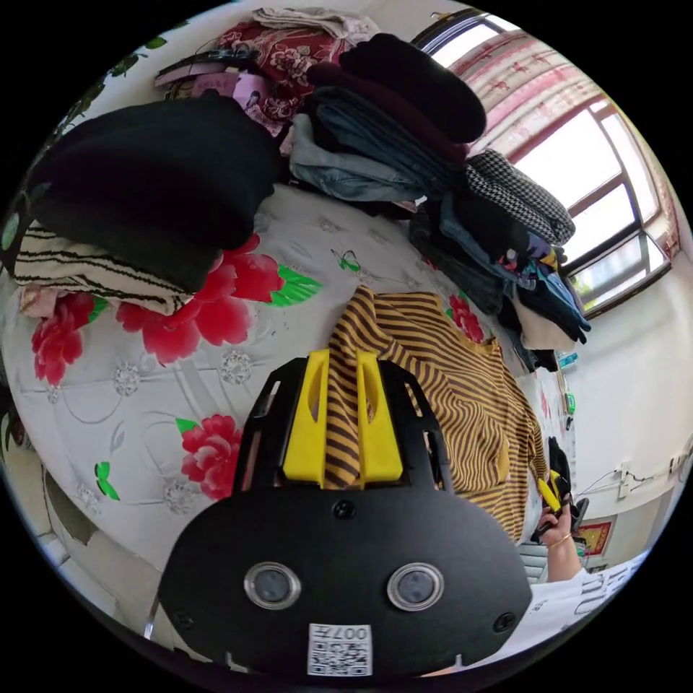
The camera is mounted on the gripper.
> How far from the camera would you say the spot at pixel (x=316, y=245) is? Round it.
Approximately 28cm.
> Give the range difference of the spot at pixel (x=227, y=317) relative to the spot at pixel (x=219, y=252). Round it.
Something like 3cm.
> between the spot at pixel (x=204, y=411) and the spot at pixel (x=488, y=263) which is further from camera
That's the spot at pixel (x=488, y=263).
